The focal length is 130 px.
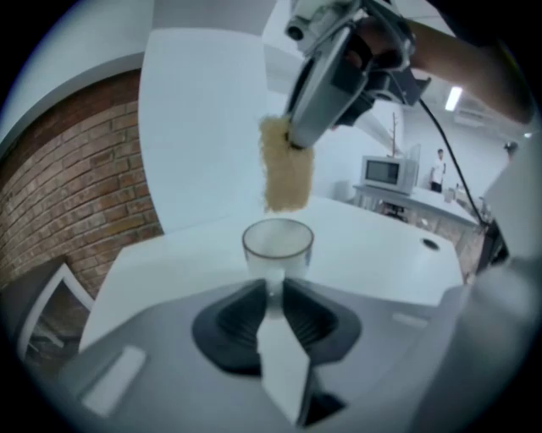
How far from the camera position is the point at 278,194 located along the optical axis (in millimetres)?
110

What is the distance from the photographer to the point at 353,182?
1.22m

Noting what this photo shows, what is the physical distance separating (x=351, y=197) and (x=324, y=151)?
2.372ft

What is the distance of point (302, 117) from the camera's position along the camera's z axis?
0.07 meters

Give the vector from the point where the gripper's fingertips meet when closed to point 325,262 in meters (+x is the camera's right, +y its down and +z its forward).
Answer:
(0.091, 0.032, 0.106)

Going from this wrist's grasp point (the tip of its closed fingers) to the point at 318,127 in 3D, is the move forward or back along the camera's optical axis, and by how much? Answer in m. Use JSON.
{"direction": "back", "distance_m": 0.033}

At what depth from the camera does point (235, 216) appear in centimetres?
42.7

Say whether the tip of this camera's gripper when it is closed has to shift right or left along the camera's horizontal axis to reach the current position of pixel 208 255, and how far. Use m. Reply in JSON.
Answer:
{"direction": "left", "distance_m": 0.141}

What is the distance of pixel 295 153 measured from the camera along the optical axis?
0.317 feet

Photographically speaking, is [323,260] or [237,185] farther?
[237,185]

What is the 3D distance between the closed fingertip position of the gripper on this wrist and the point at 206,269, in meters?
0.17

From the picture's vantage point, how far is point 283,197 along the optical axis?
4.45 inches

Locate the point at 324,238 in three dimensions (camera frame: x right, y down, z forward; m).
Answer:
(0.126, 0.052, 0.287)

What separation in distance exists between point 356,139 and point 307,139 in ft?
4.80

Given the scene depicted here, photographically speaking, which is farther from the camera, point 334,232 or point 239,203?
point 239,203

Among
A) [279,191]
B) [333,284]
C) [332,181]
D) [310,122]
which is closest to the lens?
[310,122]

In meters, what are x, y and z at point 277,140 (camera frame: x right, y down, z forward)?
(0.004, -0.058, 0.089)

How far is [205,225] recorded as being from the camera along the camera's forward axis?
0.38 m

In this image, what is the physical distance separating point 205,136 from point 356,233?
495 mm

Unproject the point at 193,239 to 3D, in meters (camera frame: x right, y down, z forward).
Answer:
(-0.206, 0.063, 0.303)

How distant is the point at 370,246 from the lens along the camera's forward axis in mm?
239

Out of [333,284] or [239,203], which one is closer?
[333,284]

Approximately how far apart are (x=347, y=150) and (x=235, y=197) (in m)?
1.15

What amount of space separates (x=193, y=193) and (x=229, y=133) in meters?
0.21

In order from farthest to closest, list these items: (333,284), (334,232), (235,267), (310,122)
1. (334,232)
2. (235,267)
3. (333,284)
4. (310,122)

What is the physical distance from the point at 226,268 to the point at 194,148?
33.5cm

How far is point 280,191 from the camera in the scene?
0.360 feet
